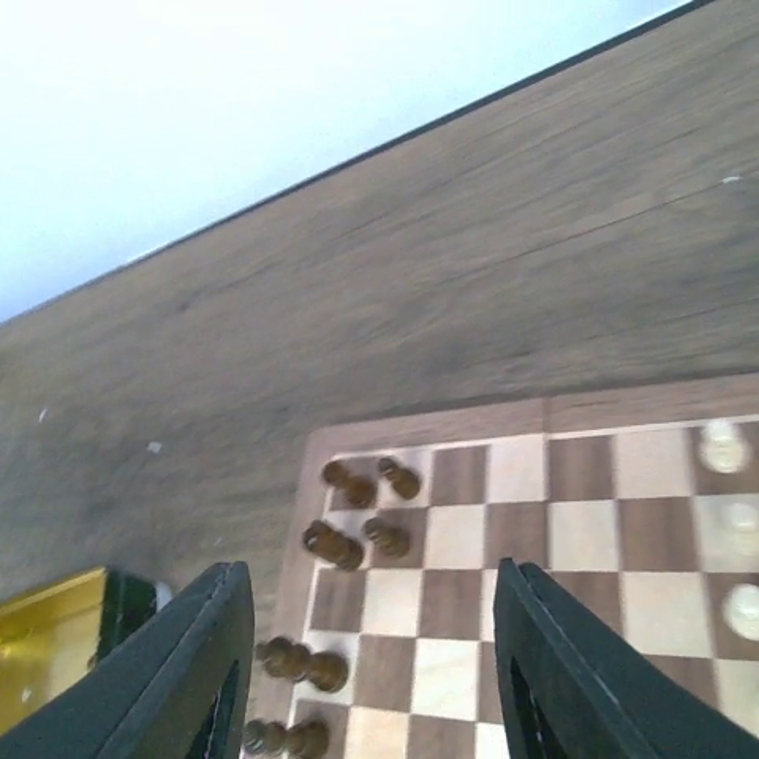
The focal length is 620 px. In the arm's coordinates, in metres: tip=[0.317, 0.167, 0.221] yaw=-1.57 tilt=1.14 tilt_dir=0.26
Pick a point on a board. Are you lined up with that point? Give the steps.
Board: at (584, 486)
Going straight down, the gripper lands at: (630, 739)
Gap right in the picture ≈ 0.008 m (measured parallel to the ground, though from here the point appears left of the landing spot)
Gap up in the picture ≈ 0.095 m
Picture right, in the arm's axes = (cos(yaw), sin(yaw)) = (cos(-1.57), sin(-1.57)) = (0.001, -1.000)
Picture up, in the arm's axes = (-sin(yaw), cos(yaw)) = (1.000, 0.001)
Move = gap right × picture right + gap up × picture up = 0.008 × (0.001, -1.000) + 0.095 × (1.000, 0.001) = (0.095, -0.008) m
Goal = tip + move = (0.317, 0.167) + (0.095, -0.008) = (0.412, 0.159) m
Distance to move = √(0.095² + (-0.008)²) = 0.095 m
Lined up (within 0.02 m)? 0.095 ≥ 0.02, so no
